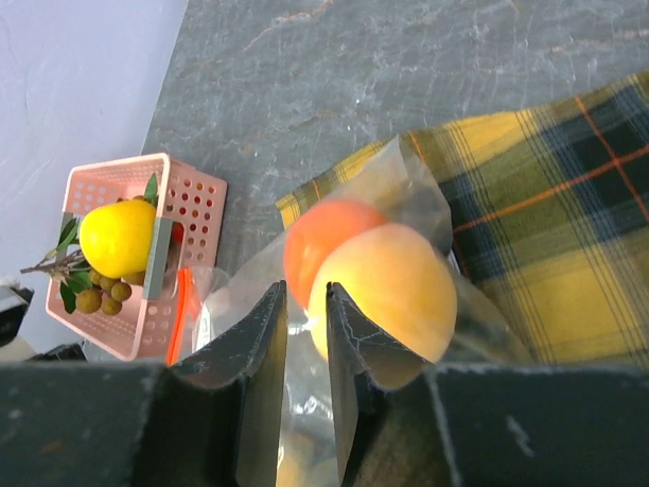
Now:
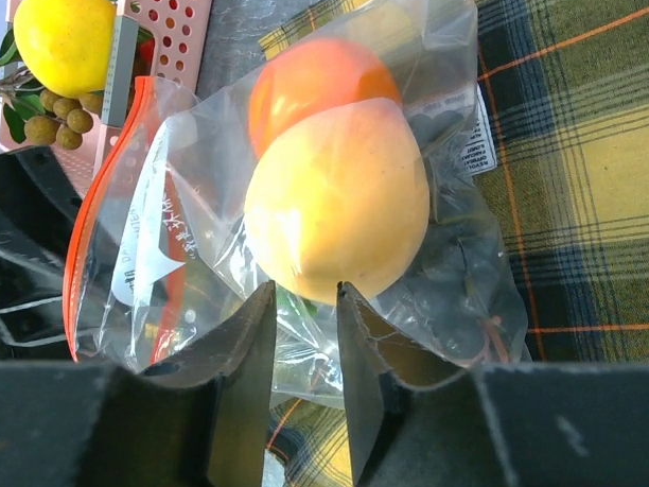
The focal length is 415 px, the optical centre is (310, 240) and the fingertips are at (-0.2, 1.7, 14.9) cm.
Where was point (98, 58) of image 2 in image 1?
[141, 249]
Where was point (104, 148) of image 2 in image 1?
[144, 318]
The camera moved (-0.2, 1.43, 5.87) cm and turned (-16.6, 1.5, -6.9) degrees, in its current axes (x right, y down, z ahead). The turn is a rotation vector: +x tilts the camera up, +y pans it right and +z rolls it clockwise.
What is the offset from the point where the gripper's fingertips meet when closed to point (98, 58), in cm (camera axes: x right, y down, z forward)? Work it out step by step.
Same point in image 1: (141, 249)
Lens distortion: small
Without the rotation = (141, 249) rotated by (16.6, -1.5, 6.9) degrees = (128, 103)
Shift in y = 103 - 58 = 45 px
Pixels from centre = 103 - 240 = -137 px
Depth = (focal length × move down - pixels from centre × move ahead) / shift = (415 × 1.43 - (-137) × 5.87) / 45 = (593.45 - (-804.19)) / 45 = 1397.64 / 45 = 31.1 cm
Right of the camera ≈ -16.1 cm
Down from the camera ≈ -13.7 cm
From the fingertips = (right, down, depth) - fingertips = (-16.1, -13.7, 31.1) - (-0.2, 1.7, 14.9) = (-15.9, -15.4, 16.2) cm
Between the fingers? no
